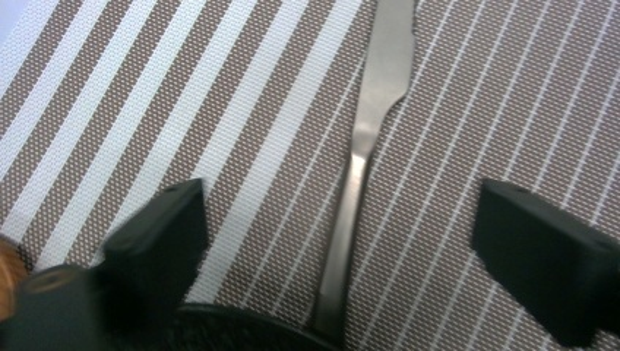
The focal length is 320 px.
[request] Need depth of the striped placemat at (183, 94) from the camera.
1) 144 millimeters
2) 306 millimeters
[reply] 1)
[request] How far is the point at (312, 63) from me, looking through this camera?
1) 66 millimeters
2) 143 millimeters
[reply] 2)
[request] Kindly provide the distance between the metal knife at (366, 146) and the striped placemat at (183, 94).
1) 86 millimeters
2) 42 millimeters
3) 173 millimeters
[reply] 1)
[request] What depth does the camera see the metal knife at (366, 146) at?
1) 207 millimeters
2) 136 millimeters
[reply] 2)
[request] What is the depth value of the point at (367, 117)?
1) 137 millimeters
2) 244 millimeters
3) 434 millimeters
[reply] 1)
